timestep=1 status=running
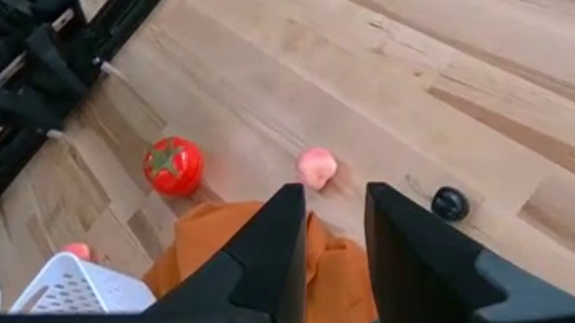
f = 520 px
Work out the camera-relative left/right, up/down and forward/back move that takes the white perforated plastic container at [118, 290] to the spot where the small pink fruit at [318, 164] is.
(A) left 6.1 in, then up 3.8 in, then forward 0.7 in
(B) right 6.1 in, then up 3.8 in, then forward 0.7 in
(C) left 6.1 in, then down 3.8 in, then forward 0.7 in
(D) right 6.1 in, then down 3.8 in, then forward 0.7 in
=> (B) right 6.1 in, then up 3.8 in, then forward 0.7 in
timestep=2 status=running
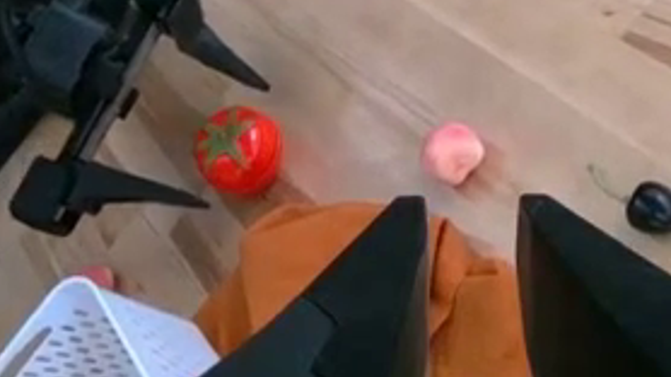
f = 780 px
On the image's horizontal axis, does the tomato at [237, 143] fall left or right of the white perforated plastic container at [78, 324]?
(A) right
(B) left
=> (A) right
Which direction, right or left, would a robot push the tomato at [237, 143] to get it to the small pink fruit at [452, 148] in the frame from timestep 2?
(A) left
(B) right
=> (B) right
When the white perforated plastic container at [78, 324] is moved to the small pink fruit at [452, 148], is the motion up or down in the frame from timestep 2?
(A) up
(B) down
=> (A) up
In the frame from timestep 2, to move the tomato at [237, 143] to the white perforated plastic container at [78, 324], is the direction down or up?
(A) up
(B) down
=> (B) down
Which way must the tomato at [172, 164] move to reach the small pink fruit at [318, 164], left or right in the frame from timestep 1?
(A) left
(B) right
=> (B) right
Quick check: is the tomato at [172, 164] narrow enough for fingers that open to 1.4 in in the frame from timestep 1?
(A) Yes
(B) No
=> (B) No
